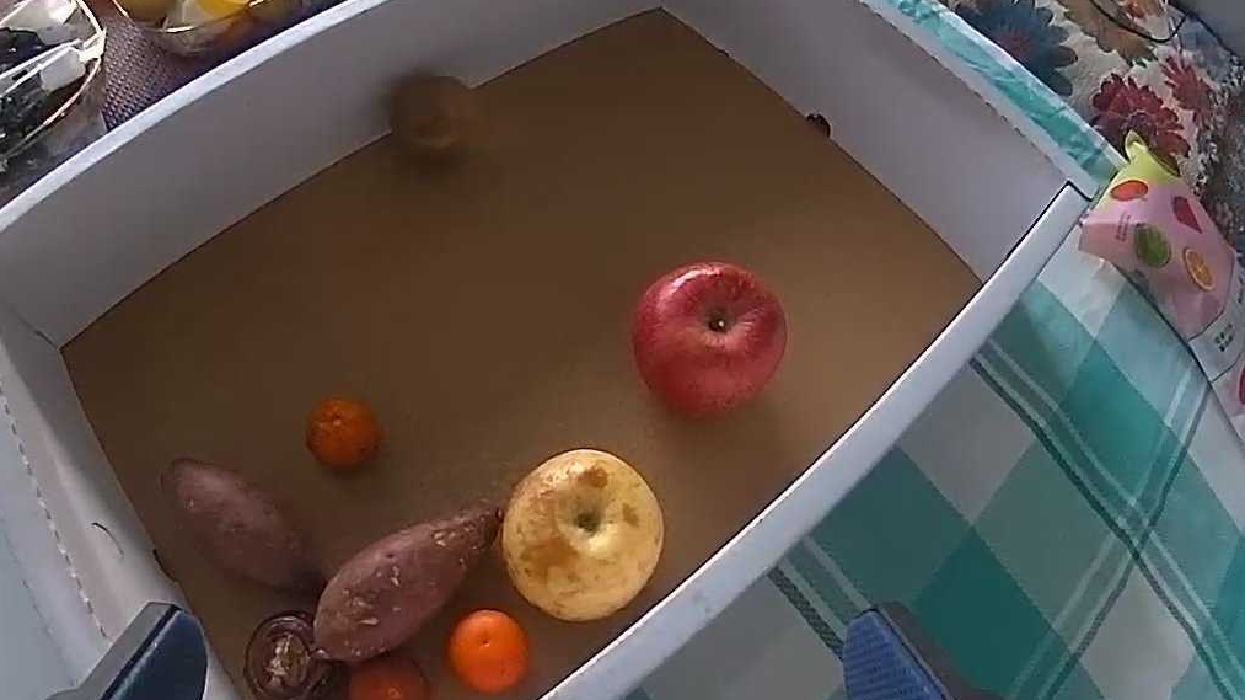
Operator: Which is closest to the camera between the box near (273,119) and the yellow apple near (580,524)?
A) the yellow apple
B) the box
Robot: A
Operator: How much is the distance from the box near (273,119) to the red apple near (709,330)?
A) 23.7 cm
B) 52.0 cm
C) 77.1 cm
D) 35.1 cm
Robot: A
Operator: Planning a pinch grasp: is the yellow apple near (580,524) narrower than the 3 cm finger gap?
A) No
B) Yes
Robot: A
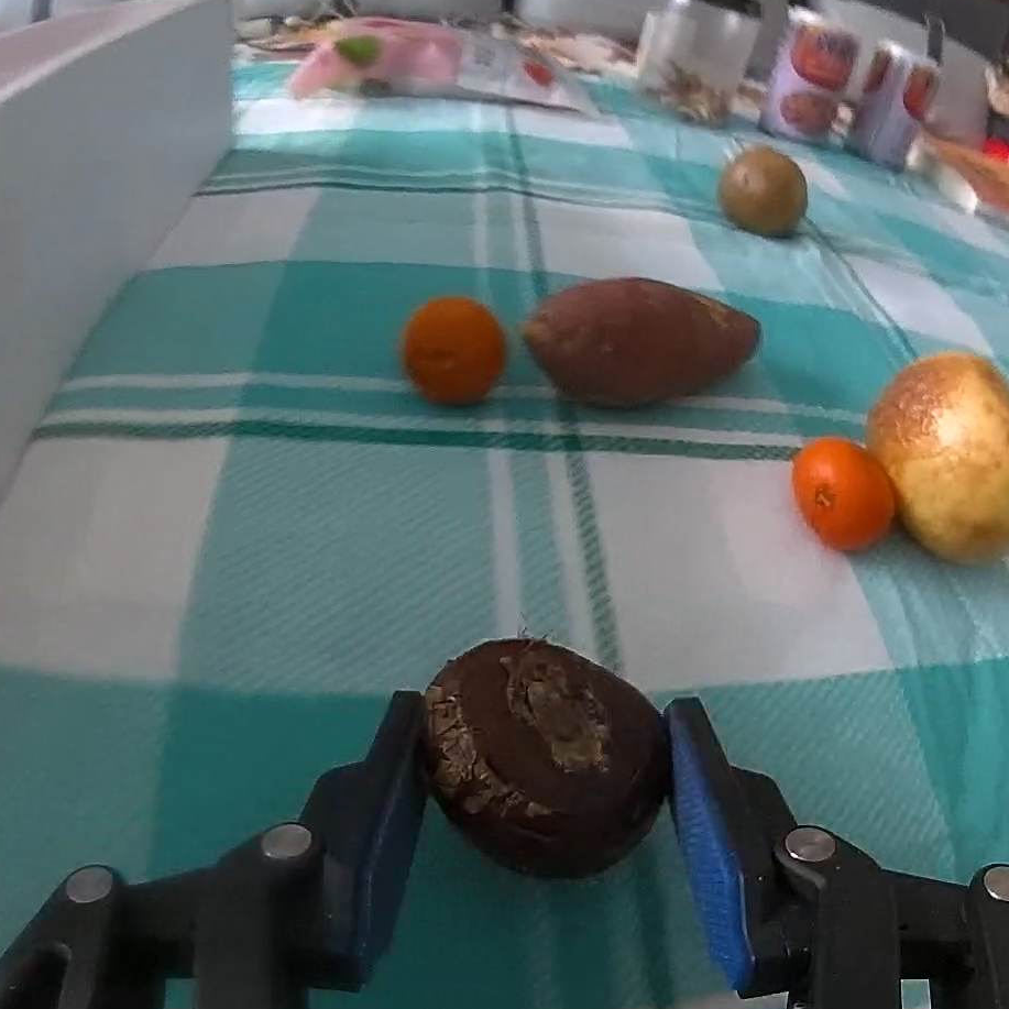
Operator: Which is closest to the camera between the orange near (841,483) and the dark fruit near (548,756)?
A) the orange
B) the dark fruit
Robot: B
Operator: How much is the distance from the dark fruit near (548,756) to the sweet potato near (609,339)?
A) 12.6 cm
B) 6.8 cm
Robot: A
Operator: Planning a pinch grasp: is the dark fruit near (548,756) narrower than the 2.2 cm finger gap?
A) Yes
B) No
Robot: B
